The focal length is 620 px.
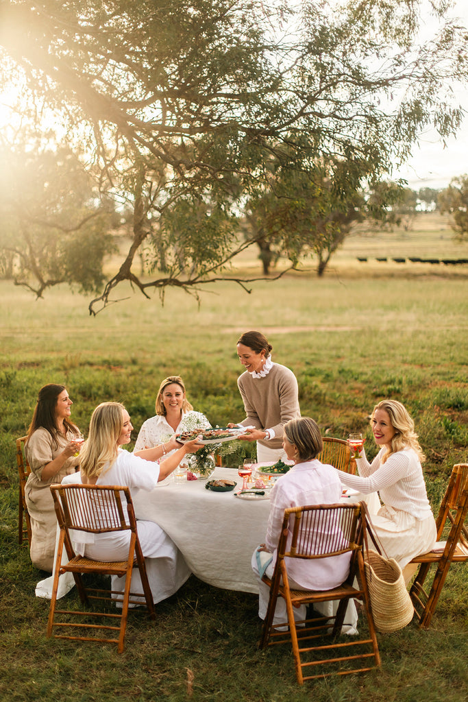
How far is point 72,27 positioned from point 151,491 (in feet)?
16.4

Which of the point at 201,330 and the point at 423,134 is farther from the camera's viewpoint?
the point at 201,330

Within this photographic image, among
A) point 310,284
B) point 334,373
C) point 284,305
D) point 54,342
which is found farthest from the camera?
point 310,284

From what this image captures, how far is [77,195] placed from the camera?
1088 cm

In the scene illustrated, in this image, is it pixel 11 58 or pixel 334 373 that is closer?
pixel 11 58

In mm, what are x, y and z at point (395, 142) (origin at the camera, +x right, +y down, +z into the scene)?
(1892, -2433, 7203)

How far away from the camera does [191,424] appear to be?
16.1 ft

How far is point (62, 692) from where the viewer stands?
362 cm

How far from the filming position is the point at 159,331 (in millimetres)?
24047

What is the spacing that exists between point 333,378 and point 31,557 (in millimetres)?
9067

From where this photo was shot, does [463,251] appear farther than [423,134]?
Yes

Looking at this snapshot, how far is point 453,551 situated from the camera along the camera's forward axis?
4.21 meters

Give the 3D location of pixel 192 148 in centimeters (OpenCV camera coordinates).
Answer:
(-53, -261, 793)

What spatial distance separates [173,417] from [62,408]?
931 mm

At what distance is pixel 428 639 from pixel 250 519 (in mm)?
1406

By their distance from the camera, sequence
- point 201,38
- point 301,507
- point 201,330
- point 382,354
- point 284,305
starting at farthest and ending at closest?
point 284,305
point 201,330
point 382,354
point 201,38
point 301,507

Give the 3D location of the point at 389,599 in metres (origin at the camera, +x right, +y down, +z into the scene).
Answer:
(0.94, 1.50, 3.72)

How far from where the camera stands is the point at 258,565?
3.99 m

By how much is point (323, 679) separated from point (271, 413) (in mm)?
2427

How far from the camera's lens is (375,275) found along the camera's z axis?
4700 cm

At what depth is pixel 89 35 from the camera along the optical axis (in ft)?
22.6

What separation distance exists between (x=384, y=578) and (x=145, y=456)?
6.37ft

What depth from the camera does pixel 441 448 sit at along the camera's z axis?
839 cm
